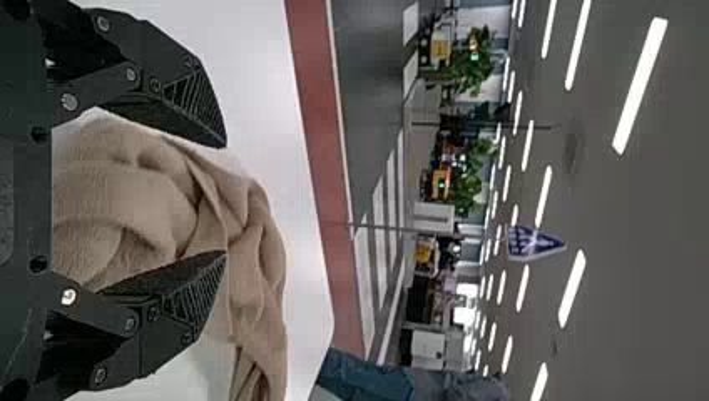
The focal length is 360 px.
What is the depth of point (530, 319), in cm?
661.6
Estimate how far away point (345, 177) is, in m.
3.60
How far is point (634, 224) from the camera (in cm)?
338.9
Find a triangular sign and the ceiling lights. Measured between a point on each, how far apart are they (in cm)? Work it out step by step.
Triangular sign: at (534, 243), depth ≈ 318.1 cm
Ceiling lights: at (641, 82), depth ≈ 335.0 cm
Offset across the image ≈ 184.0 cm
Depth offset = 335.0 - 318.1 = 16.9 cm
Straight-line distance = sqrt(offset across the image^2 + depth offset^2) = sqrt(184.0^2 + 16.9^2) = 184.8 cm
